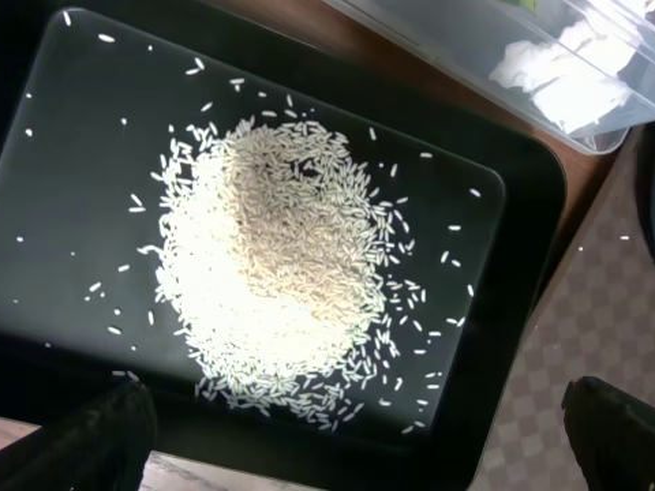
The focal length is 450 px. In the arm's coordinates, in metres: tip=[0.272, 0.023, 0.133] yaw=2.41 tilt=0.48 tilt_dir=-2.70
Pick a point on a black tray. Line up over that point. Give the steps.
Black tray: at (6, 377)
Going straight down, the gripper lands at: (301, 305)
Error right in the image: about -0.135 m
Error up in the image: about -0.030 m
Image right, in the arm's axes = (cos(yaw), sin(yaw)) = (cos(2.41), sin(2.41)) = (-0.744, 0.668)
Image up, in the arm's axes = (-sin(yaw), cos(yaw)) = (-0.668, -0.744)
Move = error right * image right + error up * image up = -0.135 * (-0.744, 0.668) + (-0.030) * (-0.668, -0.744) = (0.120, -0.068) m
Goal = tip + move = (0.272, 0.023) + (0.120, -0.068) = (0.392, -0.045) m
Distance to move = sqrt(0.120^2 + (-0.068)^2) = 0.138 m
Lined up before the move (within 0.02 m)? 0.138 >= 0.02, so no
